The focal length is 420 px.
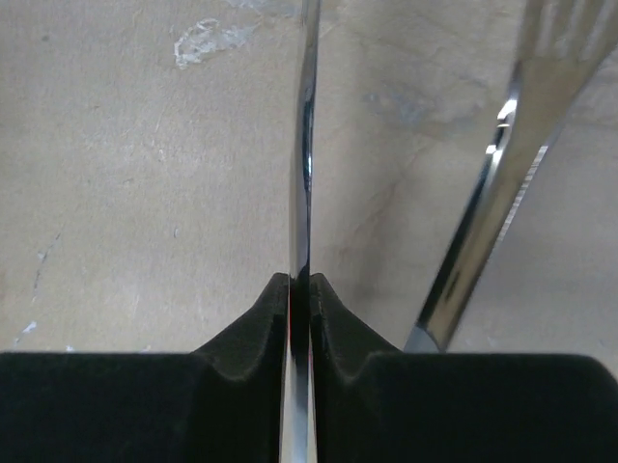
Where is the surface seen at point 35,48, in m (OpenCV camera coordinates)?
(-0.107, -0.072, 0.161)

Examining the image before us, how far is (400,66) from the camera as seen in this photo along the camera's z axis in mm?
157

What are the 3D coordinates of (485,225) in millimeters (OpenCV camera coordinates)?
(71, -3, 169)

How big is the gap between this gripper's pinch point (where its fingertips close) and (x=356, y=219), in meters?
0.04

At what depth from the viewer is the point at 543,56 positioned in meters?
0.15

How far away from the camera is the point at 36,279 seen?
0.18m

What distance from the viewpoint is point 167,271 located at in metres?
0.18

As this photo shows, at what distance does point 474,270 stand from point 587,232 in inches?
1.83

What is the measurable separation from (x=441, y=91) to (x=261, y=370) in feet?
0.43

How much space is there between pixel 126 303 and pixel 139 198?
1.91 inches

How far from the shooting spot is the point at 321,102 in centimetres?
16.1

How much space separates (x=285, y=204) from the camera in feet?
0.56

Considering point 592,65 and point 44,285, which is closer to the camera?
point 592,65

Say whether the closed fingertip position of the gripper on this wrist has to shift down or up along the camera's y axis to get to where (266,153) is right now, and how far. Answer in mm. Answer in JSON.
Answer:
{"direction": "up", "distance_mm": 49}

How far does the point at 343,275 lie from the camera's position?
177 millimetres

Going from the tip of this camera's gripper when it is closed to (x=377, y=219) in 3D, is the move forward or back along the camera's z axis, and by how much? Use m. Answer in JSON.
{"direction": "forward", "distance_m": 0.021}

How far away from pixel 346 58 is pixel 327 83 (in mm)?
11

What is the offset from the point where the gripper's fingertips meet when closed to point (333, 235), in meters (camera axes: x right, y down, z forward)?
(0.014, -0.016, 0.024)

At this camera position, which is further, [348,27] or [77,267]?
[77,267]

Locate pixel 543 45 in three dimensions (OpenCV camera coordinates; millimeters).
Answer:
(86, -68, 153)

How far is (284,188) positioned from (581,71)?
0.392 ft

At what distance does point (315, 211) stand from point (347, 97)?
4.6cm

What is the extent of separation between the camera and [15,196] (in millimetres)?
175

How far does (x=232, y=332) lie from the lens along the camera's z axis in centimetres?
9.1
